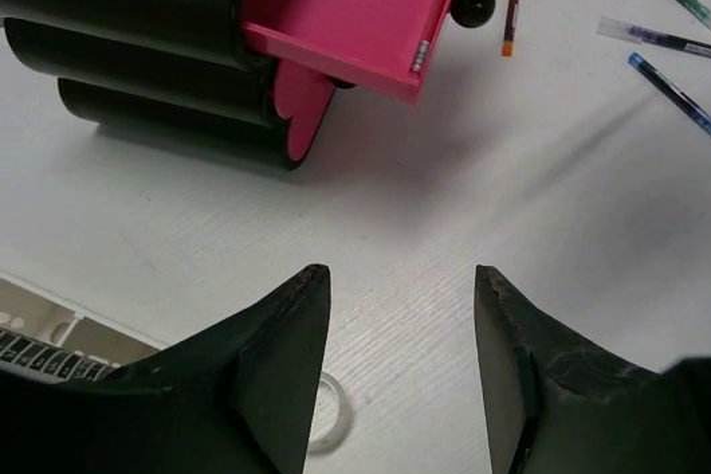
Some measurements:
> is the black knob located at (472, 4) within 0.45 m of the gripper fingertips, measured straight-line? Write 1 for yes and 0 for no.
1
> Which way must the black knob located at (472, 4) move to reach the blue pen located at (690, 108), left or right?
Right.
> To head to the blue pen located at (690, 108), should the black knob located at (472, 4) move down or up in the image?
Down.
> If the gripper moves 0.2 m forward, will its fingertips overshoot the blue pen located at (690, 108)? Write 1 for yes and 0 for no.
0
